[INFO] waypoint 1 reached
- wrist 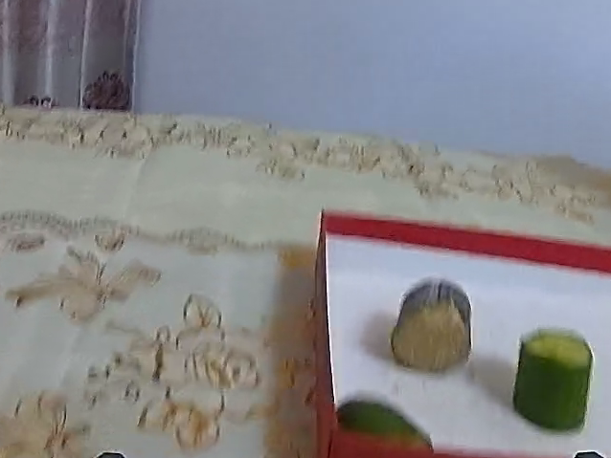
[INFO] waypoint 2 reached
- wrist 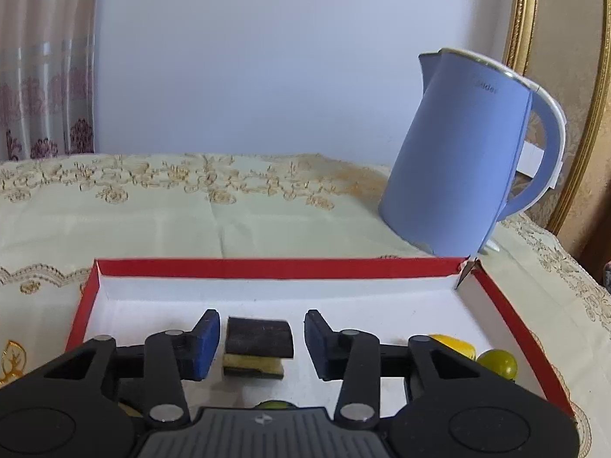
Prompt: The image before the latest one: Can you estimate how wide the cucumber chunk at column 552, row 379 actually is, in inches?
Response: 1.3 inches

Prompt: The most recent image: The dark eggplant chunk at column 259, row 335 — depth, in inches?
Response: 6.5 inches

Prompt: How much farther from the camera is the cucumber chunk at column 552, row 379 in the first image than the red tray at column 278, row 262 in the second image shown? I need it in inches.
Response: 2.6 inches

